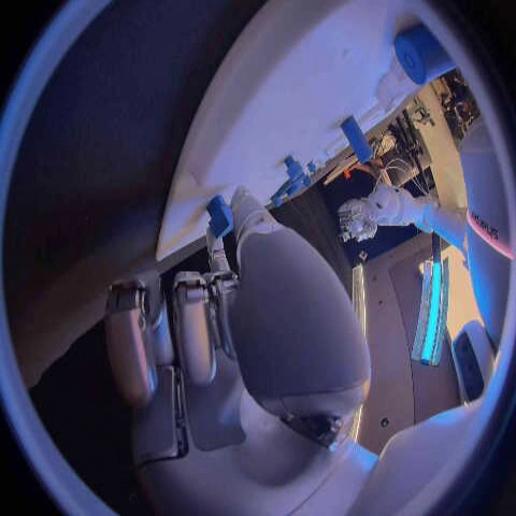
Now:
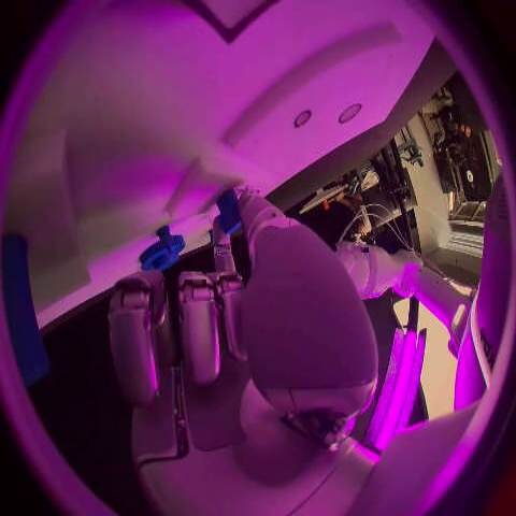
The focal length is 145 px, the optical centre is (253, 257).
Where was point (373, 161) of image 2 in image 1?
[389, 126]
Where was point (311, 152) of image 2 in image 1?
[367, 127]
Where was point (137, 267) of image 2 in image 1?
[270, 197]
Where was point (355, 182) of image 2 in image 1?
[373, 147]
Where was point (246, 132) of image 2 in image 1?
[363, 121]
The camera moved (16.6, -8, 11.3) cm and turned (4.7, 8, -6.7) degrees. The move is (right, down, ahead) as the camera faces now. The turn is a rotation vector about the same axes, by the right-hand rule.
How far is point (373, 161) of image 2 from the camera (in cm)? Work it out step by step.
Match in image 1: (389, 126)
Lens distortion: too large to triangulate
Depth ≈ 41.5 cm
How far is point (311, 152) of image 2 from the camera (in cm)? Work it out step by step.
Match in image 1: (367, 127)
Lens distortion: too large to triangulate
Depth ≈ 13.8 cm
